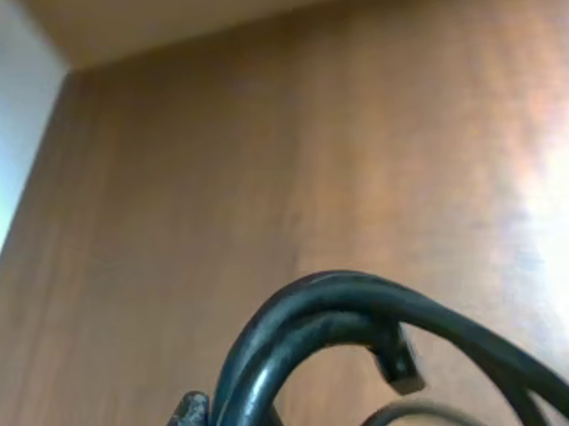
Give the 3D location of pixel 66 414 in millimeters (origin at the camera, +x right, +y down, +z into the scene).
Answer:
(-228, 211, 575)

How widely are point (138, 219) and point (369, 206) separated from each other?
28.8 centimetres

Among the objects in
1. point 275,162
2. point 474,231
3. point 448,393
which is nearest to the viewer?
point 448,393

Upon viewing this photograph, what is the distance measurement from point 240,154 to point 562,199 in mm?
360

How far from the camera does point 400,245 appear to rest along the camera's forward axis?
0.575m

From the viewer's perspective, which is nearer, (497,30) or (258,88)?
(497,30)

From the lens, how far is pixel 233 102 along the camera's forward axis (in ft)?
2.551

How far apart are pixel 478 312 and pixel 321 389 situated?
0.505ft

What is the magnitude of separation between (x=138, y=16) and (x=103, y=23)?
0.063 metres

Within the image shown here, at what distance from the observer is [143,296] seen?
0.635 meters

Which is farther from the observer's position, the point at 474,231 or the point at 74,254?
the point at 74,254

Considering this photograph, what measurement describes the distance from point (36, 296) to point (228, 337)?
10.81 inches

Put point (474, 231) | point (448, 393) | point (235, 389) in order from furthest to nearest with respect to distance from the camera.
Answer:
point (474, 231) > point (448, 393) > point (235, 389)

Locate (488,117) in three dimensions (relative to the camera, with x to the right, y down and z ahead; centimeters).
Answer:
(21.8, -10.3, 63.5)

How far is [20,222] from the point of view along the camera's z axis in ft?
2.544

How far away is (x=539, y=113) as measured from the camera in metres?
0.616

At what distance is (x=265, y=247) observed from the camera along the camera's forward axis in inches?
24.56

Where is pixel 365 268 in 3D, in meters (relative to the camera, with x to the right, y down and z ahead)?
(0.078, 0.055, 0.572)

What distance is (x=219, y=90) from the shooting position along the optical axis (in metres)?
0.802

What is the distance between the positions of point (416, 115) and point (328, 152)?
10.7 centimetres

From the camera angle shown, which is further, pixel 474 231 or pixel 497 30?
pixel 497 30

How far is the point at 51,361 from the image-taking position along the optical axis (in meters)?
0.619

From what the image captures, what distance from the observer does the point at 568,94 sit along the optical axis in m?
0.621
